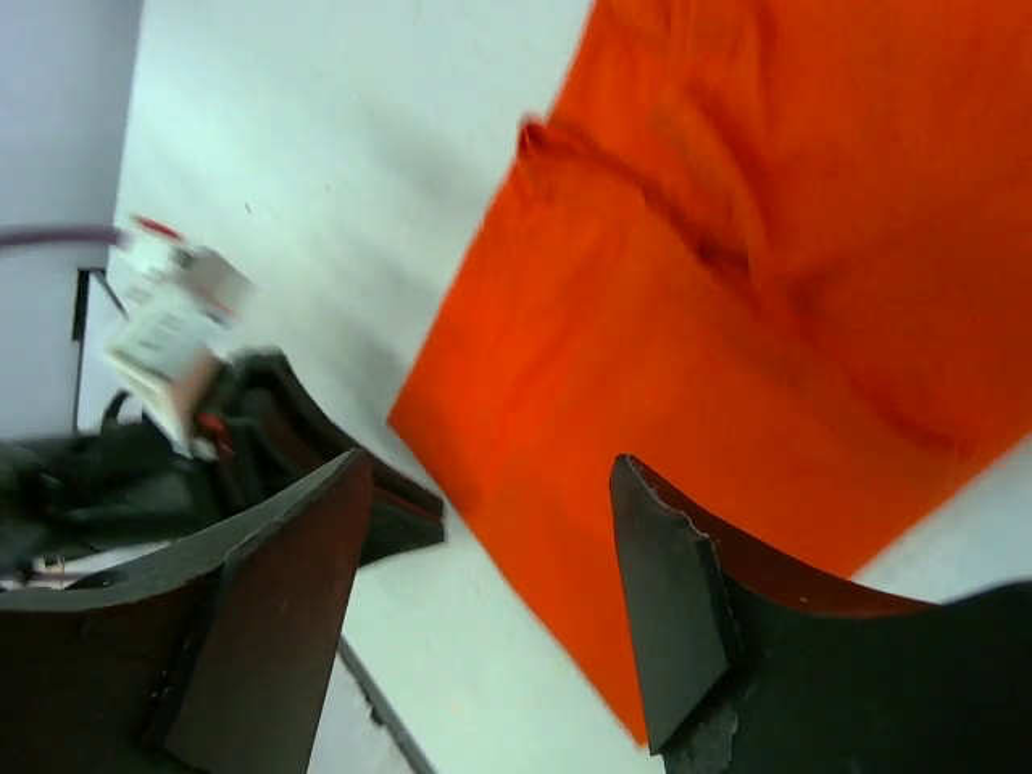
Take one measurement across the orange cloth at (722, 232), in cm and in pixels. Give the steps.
Real size ~ 22.9 cm
Endpoints: (579, 52), (937, 503)
Size in pixels = sqrt((937 - 579)**2 + (503 - 52)**2) = 576 px
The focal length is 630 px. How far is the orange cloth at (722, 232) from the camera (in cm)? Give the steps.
Distance from the camera = focal length * real size / size in pixels = 630 * 22.9 / 576 = 25.0 cm
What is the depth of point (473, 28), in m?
0.318
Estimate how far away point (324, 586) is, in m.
0.114
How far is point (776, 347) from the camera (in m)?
0.230
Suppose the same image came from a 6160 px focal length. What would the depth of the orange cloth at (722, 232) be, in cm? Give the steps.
Distance from the camera = focal length * real size / size in pixels = 6160 * 22.9 / 576 = 244.9 cm
